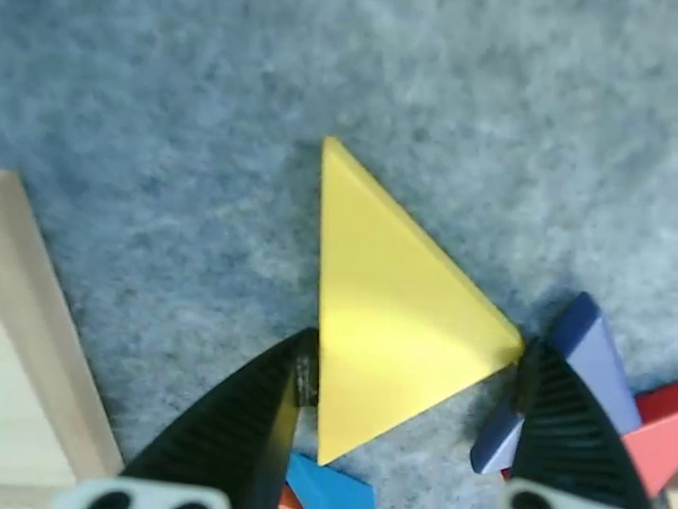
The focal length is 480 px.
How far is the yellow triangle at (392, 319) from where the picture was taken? Roughly 10.4 centimeters from the viewpoint.
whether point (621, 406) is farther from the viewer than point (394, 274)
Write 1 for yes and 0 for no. 1
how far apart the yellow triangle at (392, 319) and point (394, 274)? Somewhere around 1.2 centimeters.
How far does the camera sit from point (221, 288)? I'd estimate 11.3 centimeters.
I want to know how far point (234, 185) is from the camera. Around 9.8 centimeters.
